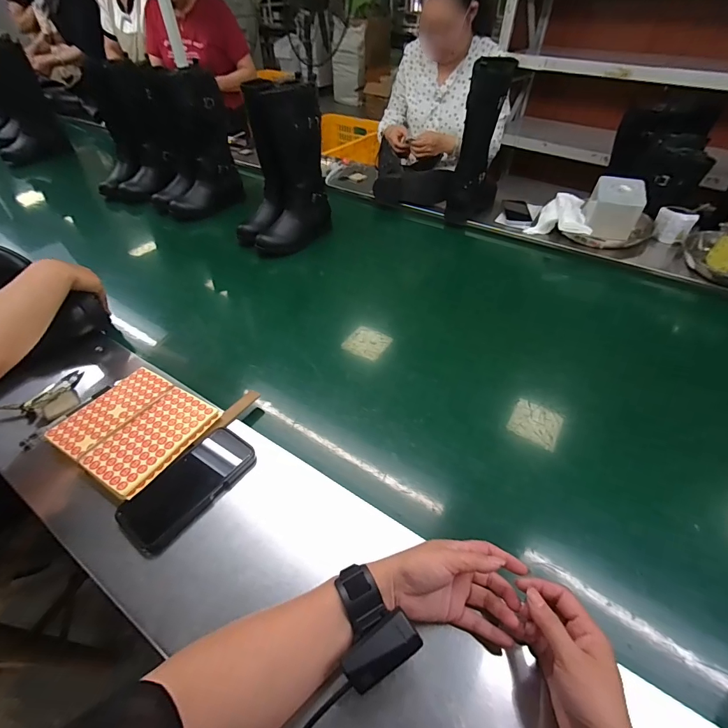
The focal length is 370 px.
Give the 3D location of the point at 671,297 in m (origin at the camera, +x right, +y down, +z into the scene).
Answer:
(0.781, -0.169, 0.951)

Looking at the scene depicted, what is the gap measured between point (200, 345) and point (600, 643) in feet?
6.379

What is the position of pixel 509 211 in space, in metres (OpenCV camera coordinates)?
(0.420, -0.439, 1.080)

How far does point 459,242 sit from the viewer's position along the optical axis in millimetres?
1135

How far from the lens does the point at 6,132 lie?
63.24 inches

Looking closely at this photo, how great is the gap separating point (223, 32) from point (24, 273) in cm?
167.5

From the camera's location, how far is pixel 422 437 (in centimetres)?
57.8

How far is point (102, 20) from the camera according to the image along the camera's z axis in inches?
71.73

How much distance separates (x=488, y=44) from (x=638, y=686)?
65.16 inches

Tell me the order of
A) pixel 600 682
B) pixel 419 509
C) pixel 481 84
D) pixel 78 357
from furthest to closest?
1. pixel 481 84
2. pixel 78 357
3. pixel 419 509
4. pixel 600 682

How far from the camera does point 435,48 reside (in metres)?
1.186

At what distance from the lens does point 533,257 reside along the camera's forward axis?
1.059 m

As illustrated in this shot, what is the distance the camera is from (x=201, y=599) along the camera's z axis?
0.405m

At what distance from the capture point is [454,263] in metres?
1.146

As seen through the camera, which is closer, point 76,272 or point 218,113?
point 76,272

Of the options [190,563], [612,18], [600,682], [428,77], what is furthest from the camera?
[612,18]

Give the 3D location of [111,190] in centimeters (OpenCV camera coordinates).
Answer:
(-81.8, -56.0, 121.2)

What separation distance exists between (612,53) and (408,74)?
1379 millimetres

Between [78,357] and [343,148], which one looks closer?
[78,357]

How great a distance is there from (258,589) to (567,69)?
2607 mm

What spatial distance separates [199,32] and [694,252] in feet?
6.593

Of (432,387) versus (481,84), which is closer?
(432,387)

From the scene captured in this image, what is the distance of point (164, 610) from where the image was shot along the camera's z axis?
1.299 ft
